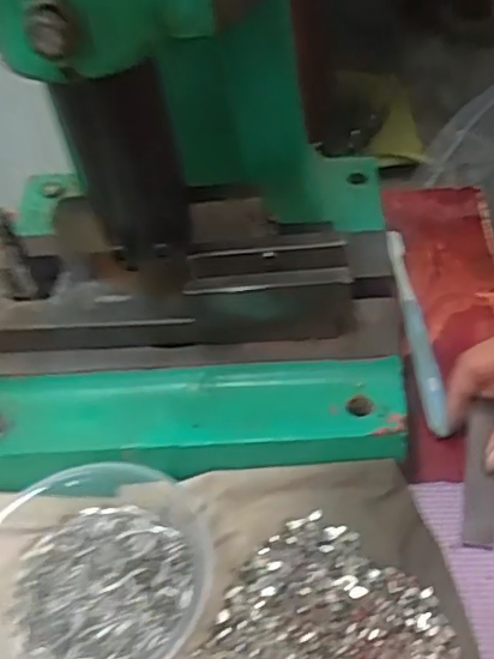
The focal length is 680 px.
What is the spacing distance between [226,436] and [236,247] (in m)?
0.10

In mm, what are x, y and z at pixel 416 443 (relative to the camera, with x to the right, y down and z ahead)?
(107, 72, 417)

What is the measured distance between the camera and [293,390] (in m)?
0.38

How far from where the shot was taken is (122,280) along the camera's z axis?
41.3 cm

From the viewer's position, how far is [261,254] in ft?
1.26

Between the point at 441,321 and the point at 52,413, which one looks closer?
the point at 52,413

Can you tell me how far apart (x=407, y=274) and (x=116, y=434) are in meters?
0.26

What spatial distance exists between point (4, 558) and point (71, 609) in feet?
0.22

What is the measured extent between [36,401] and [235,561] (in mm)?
143

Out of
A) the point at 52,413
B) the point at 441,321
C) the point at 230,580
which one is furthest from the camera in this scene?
the point at 441,321

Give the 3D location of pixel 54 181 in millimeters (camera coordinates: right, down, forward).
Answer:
(-137, -103, 544)

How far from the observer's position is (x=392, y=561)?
1.129 feet

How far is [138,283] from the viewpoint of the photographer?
40.8cm

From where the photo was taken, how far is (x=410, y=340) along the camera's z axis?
461 mm

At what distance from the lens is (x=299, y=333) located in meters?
0.39

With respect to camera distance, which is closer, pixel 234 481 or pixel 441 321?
pixel 234 481

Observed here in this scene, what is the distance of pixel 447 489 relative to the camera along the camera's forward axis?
14.85 inches

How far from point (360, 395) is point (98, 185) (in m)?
0.17

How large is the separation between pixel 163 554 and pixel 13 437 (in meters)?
0.11

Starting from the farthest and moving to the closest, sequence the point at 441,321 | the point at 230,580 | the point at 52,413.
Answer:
1. the point at 441,321
2. the point at 52,413
3. the point at 230,580

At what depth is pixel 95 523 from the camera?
365 millimetres

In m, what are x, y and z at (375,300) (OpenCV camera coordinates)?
(0.077, -0.017, 0.410)
